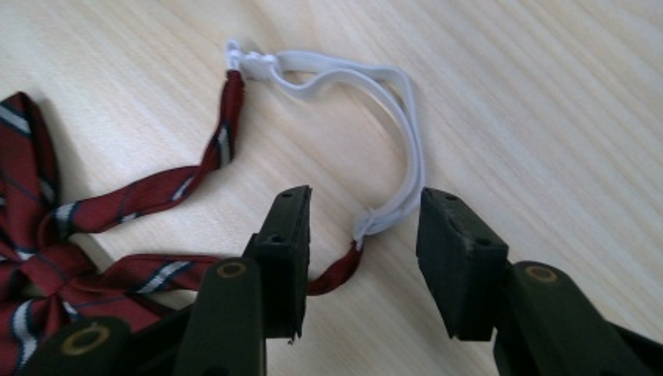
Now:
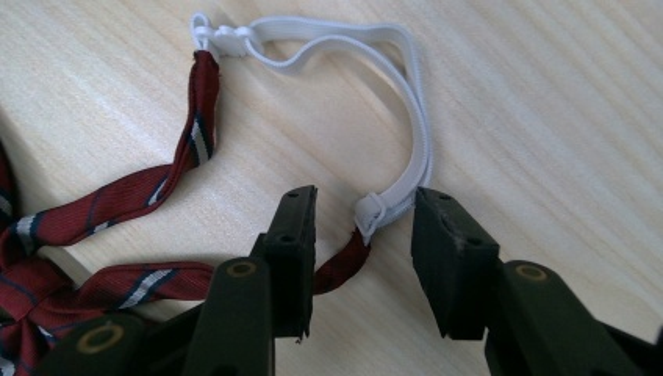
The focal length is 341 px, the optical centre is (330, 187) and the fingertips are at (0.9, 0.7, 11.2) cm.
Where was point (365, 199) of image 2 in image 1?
[364, 206]
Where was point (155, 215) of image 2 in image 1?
[177, 210]
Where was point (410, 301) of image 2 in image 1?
[403, 303]
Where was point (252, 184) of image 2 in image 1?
[265, 187]
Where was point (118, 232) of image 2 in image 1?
[142, 224]
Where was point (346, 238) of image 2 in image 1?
[346, 241]
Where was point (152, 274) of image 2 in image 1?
[171, 264]
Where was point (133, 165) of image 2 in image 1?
[163, 164]
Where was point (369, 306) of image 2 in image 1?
[366, 307]
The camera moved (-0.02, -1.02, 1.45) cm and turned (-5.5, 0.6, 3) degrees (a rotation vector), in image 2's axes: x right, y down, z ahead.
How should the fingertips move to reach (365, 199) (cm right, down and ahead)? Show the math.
In image 1: (364, 206)
Lens distortion: small
With the camera's turn undone = (364, 206) rotated by (5.5, -0.6, -3) degrees = (360, 172)
Disparity in y = 172 - 199 = -27 px
Pixels from centre = 172 - 187 = -15 px
Depth = (focal length * move down - pixels from centre * move ahead) / disparity = (341 * (-1.02) - (-15) * 1.45) / (-27) = (-347.82 - (-21.75)) / (-27) = -326.07 / (-27) = 12.1 cm
Right of the camera = (x - centre x) * depth / focal length = (365 - 330) * 12.1 / 341 = 1.2 cm
Down from the camera = (y - centre y) * depth / focal length = (199 - 187) * 12.1 / 341 = 0.4 cm
Offset = (right, down, depth) - fingertips = (1.2, 0.4, 12.1) - (0.9, 0.7, 11.2) = (0.3, -0.3, 0.9) cm
Is that point where the fingertips would close? maybe
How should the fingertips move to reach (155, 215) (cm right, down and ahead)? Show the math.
In image 1: (177, 210)
Lens distortion: small
With the camera's turn undone = (177, 210) rotated by (5.5, -0.6, -3) degrees = (174, 185)
Disparity in y = 185 - 215 = -30 px
Pixels from centre = 185 - 187 = -2 px
Depth = (focal length * move down - pixels from centre * move ahead) / disparity = (341 * (-1.02) - (-2) * 1.45) / (-30) = (-347.82 - (-2.9)) / (-30) = -344.92 / (-30) = 11.5 cm
Right of the camera = (x - centre x) * depth / focal length = (155 - 330) * 11.5 / 341 = -5.9 cm
Down from the camera = (y - centre y) * depth / focal length = (215 - 187) * 11.5 / 341 = 0.9 cm
Offset = (right, down, depth) - fingertips = (-5.9, 0.9, 11.5) - (0.9, 0.7, 11.2) = (-6.8, 0.2, 0.3) cm
Is that point where the fingertips would close? no
